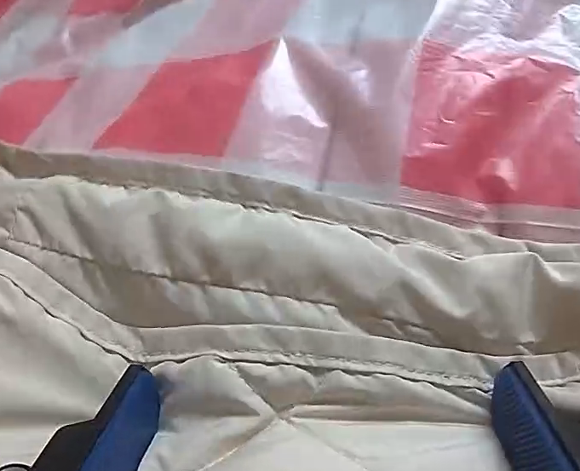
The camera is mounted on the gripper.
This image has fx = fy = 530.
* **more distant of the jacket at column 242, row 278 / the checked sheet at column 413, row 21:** the checked sheet
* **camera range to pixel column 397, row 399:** 0.117 metres
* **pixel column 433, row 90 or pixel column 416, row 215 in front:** pixel column 416, row 215
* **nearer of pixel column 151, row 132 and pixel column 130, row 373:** pixel column 130, row 373
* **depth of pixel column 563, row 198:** 0.135 metres
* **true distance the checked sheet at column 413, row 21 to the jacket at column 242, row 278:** 0.113 metres
